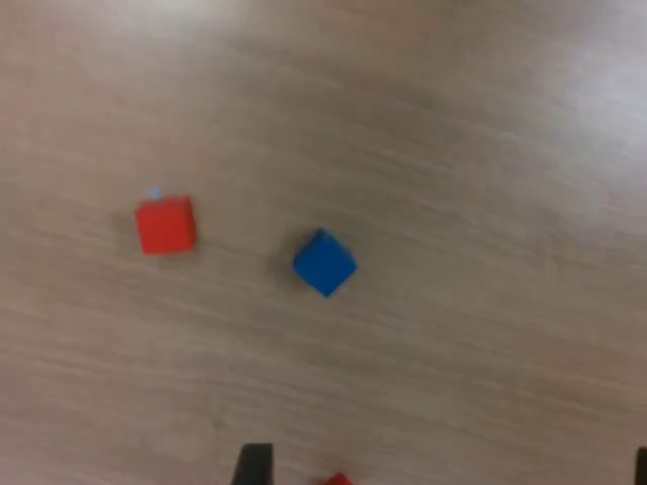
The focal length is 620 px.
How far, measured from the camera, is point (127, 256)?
351mm

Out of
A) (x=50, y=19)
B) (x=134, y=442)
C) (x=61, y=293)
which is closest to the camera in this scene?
(x=50, y=19)

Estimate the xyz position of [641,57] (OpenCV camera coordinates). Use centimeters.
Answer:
(17.6, -10.3, 34.4)

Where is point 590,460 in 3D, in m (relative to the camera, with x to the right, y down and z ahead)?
(0.171, 0.138, 0.398)

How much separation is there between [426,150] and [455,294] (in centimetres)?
8.8

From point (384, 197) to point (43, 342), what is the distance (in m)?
0.21

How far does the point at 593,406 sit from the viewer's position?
390 millimetres

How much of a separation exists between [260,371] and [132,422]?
0.08 m

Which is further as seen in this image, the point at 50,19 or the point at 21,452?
the point at 21,452

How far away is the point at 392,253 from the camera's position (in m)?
0.36

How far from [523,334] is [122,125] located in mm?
262

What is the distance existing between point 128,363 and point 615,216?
0.30 m

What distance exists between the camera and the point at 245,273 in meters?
0.36

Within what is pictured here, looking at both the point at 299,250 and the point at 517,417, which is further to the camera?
the point at 517,417

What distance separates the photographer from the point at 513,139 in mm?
350

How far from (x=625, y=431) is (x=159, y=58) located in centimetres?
35.9

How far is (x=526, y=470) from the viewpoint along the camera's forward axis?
398mm

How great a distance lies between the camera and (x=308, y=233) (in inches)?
13.96

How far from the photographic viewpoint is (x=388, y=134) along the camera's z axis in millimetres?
345

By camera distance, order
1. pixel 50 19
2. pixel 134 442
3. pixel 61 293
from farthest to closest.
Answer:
pixel 134 442 → pixel 61 293 → pixel 50 19

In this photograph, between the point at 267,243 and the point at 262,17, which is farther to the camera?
the point at 267,243

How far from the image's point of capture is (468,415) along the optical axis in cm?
38.7

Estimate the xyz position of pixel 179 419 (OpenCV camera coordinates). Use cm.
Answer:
(-8.6, 10.6, 37.5)
